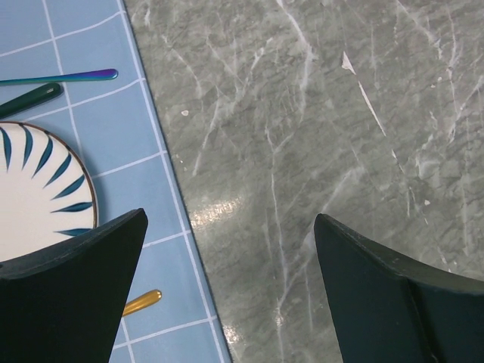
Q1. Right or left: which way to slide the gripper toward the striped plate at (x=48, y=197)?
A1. left

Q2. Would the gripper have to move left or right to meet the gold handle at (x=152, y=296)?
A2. left

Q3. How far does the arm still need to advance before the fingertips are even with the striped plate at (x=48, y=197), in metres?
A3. 0.090

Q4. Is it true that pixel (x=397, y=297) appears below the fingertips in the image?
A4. yes

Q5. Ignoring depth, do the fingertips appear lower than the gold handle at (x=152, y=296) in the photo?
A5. no

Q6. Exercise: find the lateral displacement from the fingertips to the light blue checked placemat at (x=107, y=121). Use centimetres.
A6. left 13.6

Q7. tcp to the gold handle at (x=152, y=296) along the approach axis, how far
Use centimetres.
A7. 1.3

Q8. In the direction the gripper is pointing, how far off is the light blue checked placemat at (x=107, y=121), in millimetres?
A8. 161

